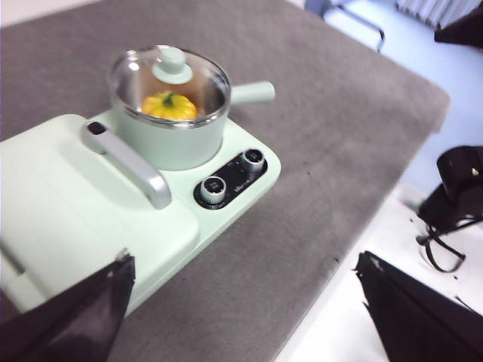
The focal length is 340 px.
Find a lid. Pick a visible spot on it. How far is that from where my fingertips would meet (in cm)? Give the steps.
Where the fingertips would meet: pixel (250, 263), depth ≈ 12.3 cm
Lid: pixel (148, 72), depth ≈ 45.3 cm
Ahead = object depth − fingertip depth = 45.3 − 12.3 = 33.0 cm
Right of the fingertips ≈ -13.1 cm
Down from the fingertips ≈ -17.4 cm
Distance = √(ahead² + right² + down²) = √(33.0² + (-13.1)² + (-17.4)²) = 39.5 cm
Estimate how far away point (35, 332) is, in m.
0.076
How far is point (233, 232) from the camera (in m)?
0.494
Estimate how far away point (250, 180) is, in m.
0.485
